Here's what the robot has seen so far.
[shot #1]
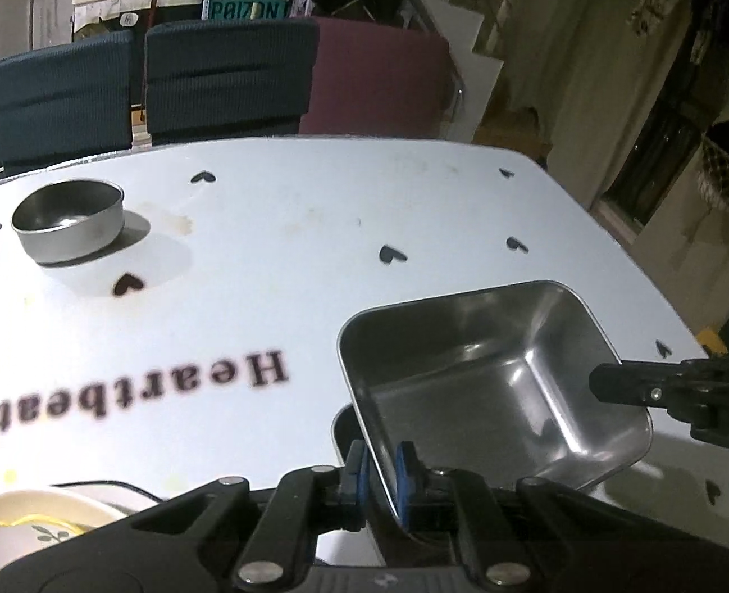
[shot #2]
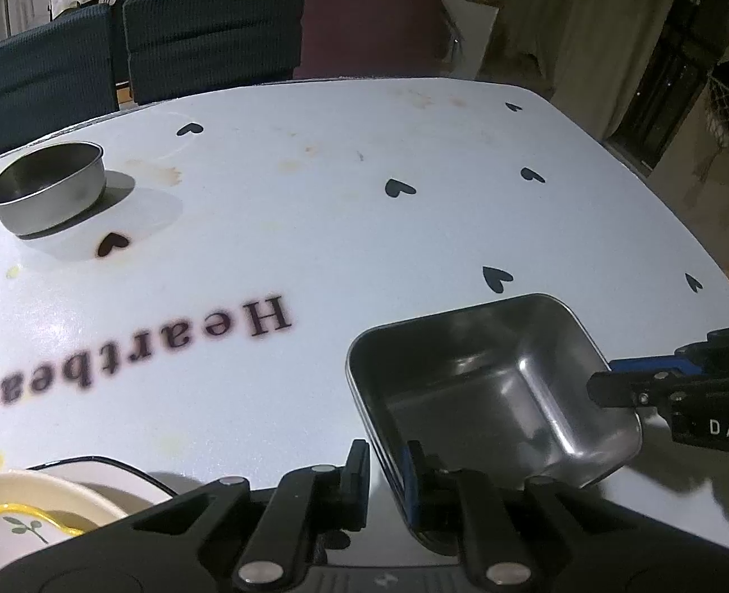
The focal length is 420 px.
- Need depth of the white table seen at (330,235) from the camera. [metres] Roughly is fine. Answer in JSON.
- {"result_m": 0.30}
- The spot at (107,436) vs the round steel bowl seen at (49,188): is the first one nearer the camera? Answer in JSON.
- {"result": true}
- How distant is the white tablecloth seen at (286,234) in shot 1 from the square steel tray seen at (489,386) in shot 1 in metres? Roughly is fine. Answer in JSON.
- {"result_m": 0.24}
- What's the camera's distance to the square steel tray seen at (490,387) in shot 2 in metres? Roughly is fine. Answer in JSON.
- {"result_m": 0.23}
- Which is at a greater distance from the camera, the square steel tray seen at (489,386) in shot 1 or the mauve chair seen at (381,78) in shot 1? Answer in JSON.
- {"result": "mauve chair"}
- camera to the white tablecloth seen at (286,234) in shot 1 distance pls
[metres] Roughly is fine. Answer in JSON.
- {"result_m": 0.38}
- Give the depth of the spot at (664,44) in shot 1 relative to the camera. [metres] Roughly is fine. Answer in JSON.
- {"result_m": 1.58}
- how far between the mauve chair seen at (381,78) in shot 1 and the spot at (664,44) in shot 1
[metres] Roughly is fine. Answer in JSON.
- {"result_m": 1.64}
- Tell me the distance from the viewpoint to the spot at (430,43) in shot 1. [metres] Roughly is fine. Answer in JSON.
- {"result_m": 1.66}
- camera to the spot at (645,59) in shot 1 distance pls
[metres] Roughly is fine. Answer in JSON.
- {"result_m": 1.72}
